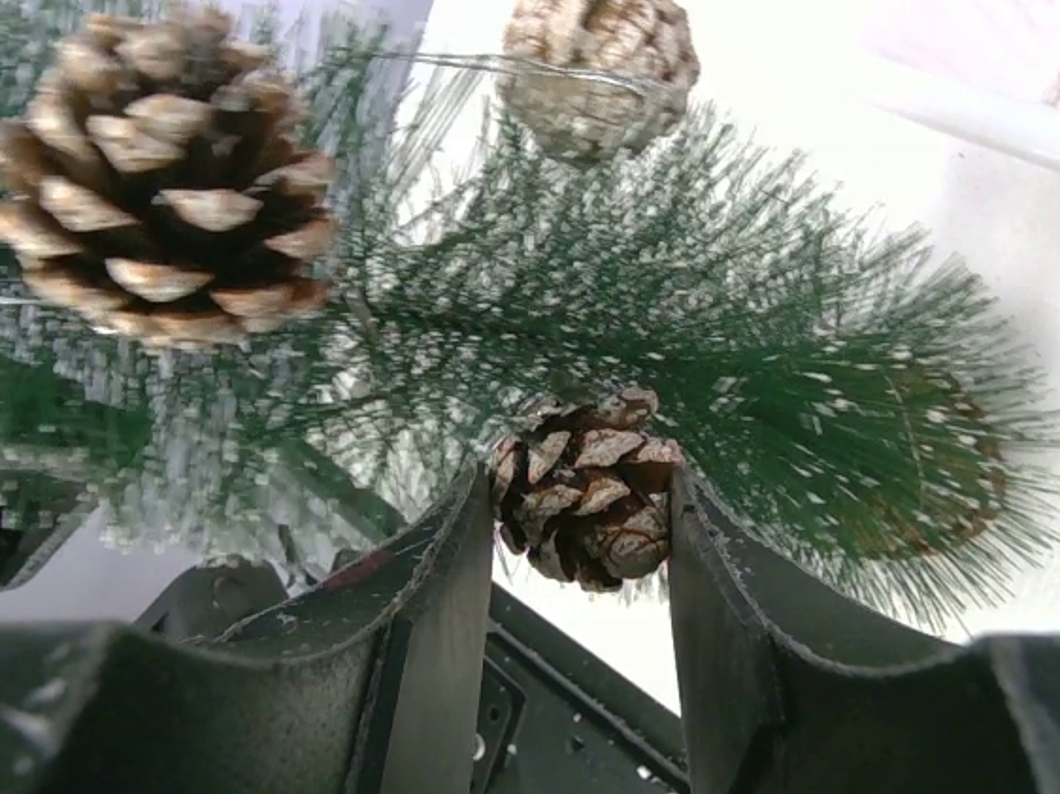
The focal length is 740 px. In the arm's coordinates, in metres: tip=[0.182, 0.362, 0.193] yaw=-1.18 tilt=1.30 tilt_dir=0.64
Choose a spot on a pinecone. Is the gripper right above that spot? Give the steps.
Pinecone: at (587, 517)
Spot straight below the gripper: (585, 485)
Gap right in the image ≈ 0.009 m
Gap up in the image ≈ -0.009 m
Image right, in the arm's axes = (cos(yaw), sin(yaw)) = (cos(-1.18), sin(-1.18)) = (0.381, -0.925)
Image up, in the arm's axes = (-sin(yaw), cos(yaw)) = (0.925, 0.381)
Move = gap right × image right + gap up × image up = 0.009 × (0.381, -0.925) + (-0.009) × (0.925, 0.381) = (-0.005, -0.012) m
Target = tip + move = (0.182, 0.362) + (-0.005, -0.012) = (0.177, 0.350) m
Length of the move = √((-0.005)² + (-0.012)²) = 0.013 m
Lined up (within 0.02 m)? 0.013 < 0.02, so yes
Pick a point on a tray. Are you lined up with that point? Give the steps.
Tray: at (1057, 138)
Spot straight below the gripper: (585, 485)
Gap right in the image ≈ 0.086 m
Gap up in the image ≈ 0.082 m
Image right, in the arm's axes = (cos(yaw), sin(yaw)) = (cos(-1.18), sin(-1.18)) = (0.381, -0.925)
Image up, in the arm's axes = (-sin(yaw), cos(yaw)) = (0.925, 0.381)
Move = gap right × image right + gap up × image up = 0.086 × (0.381, -0.925) + 0.082 × (0.925, 0.381) = (0.109, -0.048) m
Target = tip + move = (0.182, 0.362) + (0.109, -0.048) = (0.291, 0.314) m
Length of the move = √(0.109² + (-0.048)²) = 0.119 m
Lined up (within 0.02 m)? 0.119 ≥ 0.02, so no
